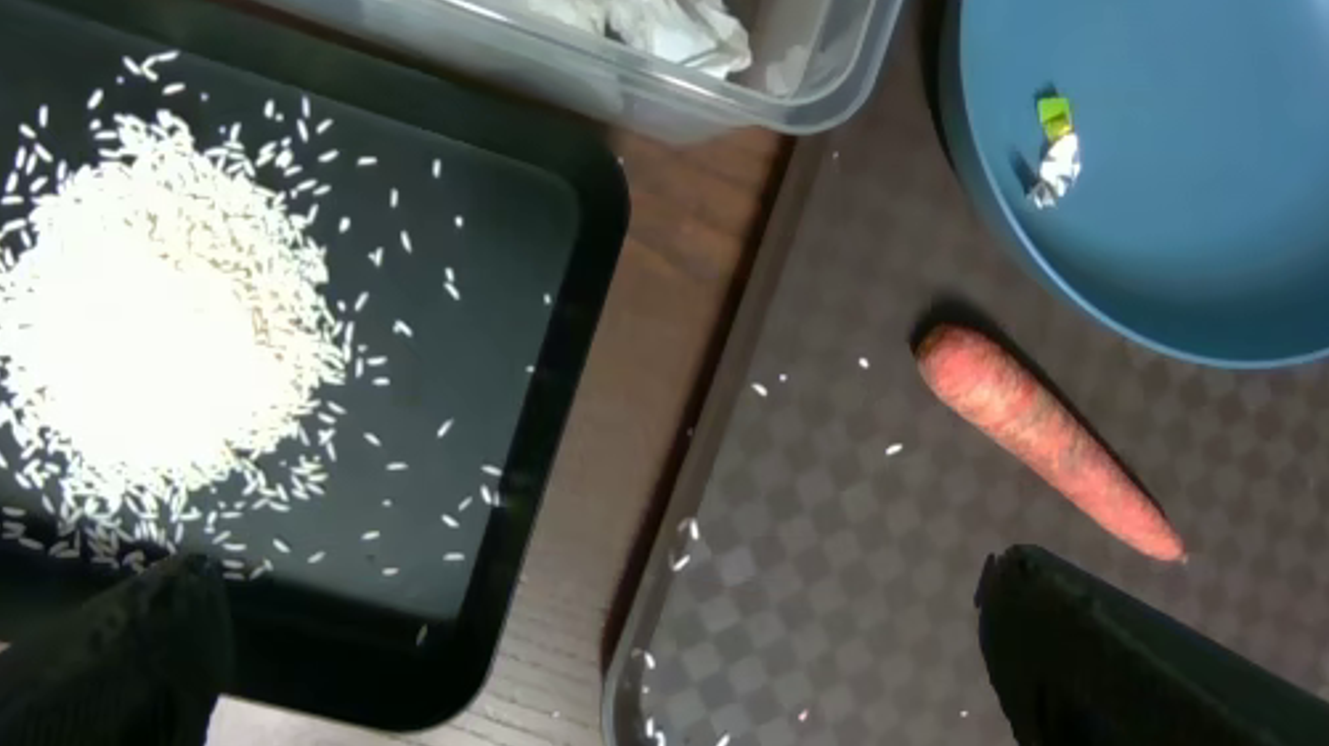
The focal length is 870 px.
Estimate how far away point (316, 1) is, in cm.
25.4
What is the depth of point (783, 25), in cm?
26.4
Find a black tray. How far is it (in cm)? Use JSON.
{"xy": [11, 27], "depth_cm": 26.9}
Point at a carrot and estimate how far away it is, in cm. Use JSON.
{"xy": [977, 378], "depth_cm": 28.9}
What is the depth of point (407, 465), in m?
0.29
